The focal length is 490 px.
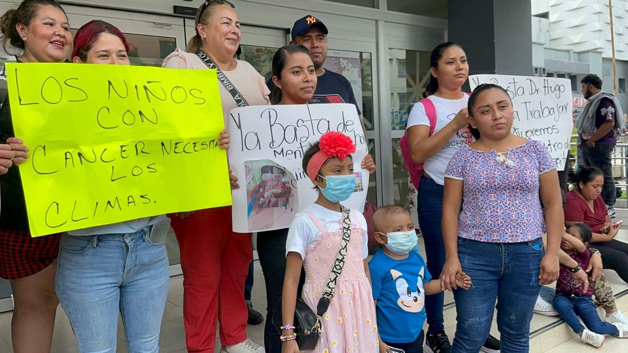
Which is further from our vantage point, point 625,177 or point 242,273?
point 625,177

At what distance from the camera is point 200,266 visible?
2.47 meters

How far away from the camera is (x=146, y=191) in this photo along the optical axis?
74.3 inches

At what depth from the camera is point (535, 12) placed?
120ft

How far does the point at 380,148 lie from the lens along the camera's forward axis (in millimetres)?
6012

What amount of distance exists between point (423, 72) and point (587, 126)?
262cm

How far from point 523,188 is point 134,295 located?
1.72 m

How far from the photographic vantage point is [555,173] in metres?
2.30

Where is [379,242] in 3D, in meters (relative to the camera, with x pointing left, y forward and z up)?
(-0.33, 2.45, -0.33)

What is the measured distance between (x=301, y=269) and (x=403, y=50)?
472 cm

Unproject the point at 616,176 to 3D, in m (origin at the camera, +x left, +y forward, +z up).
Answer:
(-7.46, 12.09, 0.01)

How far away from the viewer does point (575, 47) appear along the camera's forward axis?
31844 millimetres

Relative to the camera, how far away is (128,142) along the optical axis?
6.07 feet

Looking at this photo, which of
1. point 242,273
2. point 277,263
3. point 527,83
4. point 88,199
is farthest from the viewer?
point 527,83

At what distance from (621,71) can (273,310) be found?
33.7 meters

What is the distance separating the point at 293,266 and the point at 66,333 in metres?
2.31

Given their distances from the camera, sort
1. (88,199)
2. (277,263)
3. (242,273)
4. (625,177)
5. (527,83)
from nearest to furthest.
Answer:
(88,199)
(277,263)
(242,273)
(527,83)
(625,177)

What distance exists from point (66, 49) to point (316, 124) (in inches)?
44.8

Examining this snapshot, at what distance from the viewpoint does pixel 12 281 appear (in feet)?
6.61

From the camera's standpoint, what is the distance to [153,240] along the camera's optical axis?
187 cm

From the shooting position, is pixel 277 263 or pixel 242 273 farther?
pixel 242 273

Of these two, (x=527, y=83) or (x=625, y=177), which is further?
(x=625, y=177)

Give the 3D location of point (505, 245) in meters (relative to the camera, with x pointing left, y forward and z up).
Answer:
(-0.88, 2.26, -0.32)
